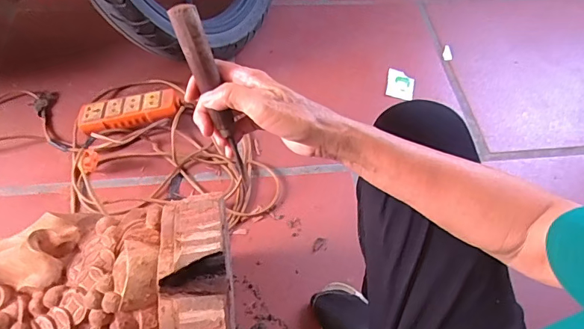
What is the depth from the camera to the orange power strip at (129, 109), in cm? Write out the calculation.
Opposite edges: (77, 121), (180, 103)
Real size across the line of sight ~ 20.2 cm
Size in pixels = sqrt((180 - 77)**2 + (121 - 103)**2) = 105 px
Focal length ~ 440 px
Distance = focal length * real size / size in pixels = 440 * 20.2 / 105 = 84.6 cm
